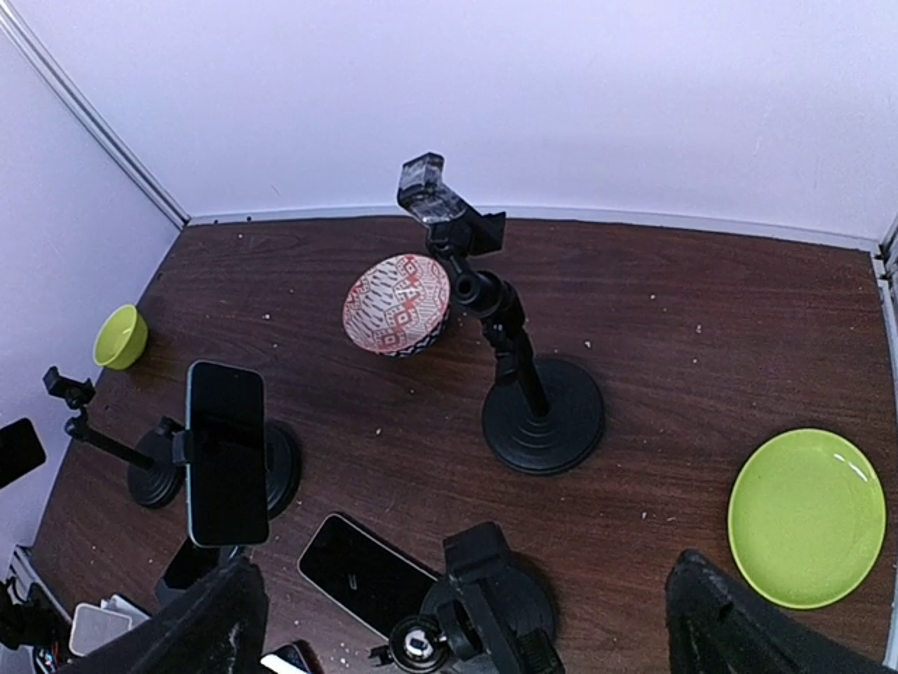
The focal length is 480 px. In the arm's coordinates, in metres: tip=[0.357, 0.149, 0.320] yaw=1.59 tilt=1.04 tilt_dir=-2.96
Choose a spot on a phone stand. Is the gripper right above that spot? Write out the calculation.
Phone stand: pixel (487, 618)
Spot straight below the gripper: (566, 606)
Gap right in the picture: about -0.015 m
Gap up in the picture: about -0.007 m
Picture right, in the arm's axes = (cos(yaw), sin(yaw)) = (cos(1.59), sin(1.59)) = (-0.019, 1.000)
Picture up, in the arm's axes = (-sin(yaw), cos(yaw)) = (-1.000, -0.019)
Move = gap right * picture right + gap up * picture up = -0.015 * (-0.019, 1.000) + (-0.007) * (-1.000, -0.019) = (0.007, -0.015) m
Target = tip + move = (0.357, 0.149) + (0.007, -0.015) = (0.364, 0.134) m
Distance to move = sqrt(0.007^2 + (-0.015)^2) = 0.017 m
Lined up (within 0.02 m)? 0.017 < 0.02, so yes
